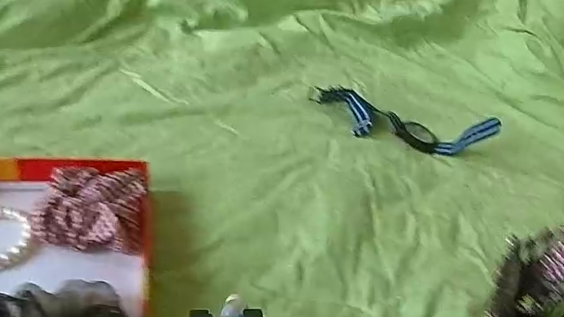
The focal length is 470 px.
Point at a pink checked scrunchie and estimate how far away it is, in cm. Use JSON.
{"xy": [89, 215], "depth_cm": 31.4}
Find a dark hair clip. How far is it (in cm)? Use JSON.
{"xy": [542, 280], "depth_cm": 18.9}
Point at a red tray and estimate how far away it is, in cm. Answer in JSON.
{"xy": [140, 226], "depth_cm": 32.8}
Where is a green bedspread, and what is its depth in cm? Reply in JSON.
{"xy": [308, 57], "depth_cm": 56.4}
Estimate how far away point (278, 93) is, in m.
0.508
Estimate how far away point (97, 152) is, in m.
0.418
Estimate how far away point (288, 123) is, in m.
0.464
